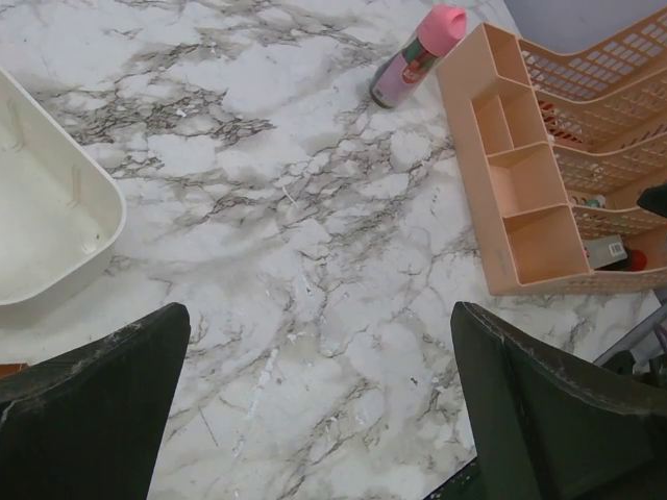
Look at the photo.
Range to the point at 523,342?
a: 7.2 in
b: 12.7 in
c: 2.3 in
d: 4.1 in
Answer: d
Less than 2 in from the camera: is that where the point at 532,458 is?
a: Yes
b: No
Answer: b
I'm trying to figure out if the point at 192,458 or the point at 390,319 is closer to the camera. Which?
a: the point at 390,319
b: the point at 192,458
Answer: b
What depth would a depth sensor at the camera report for the point at 305,430?
a: 8.3 in
b: 14.3 in
Answer: b
What's the depth to the point at 136,350?
a: 9.1 in
b: 4.3 in
Answer: b
